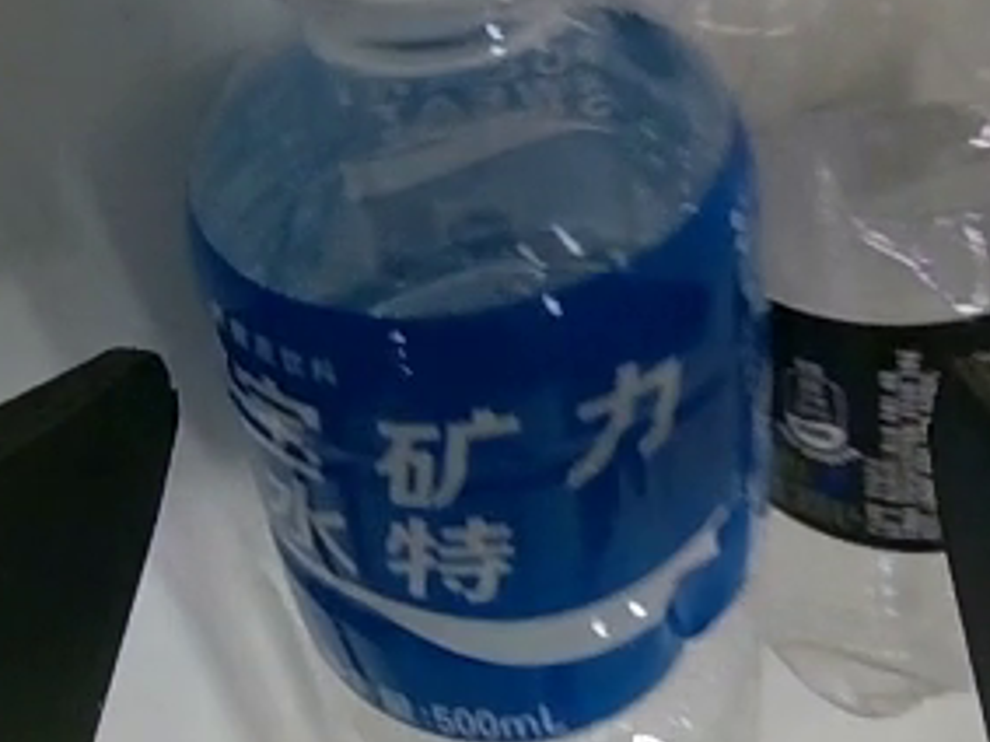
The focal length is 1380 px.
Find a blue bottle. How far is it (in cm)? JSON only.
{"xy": [474, 197], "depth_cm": 12.9}
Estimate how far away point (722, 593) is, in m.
0.17
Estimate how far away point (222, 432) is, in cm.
19.4
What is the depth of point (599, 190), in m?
0.13
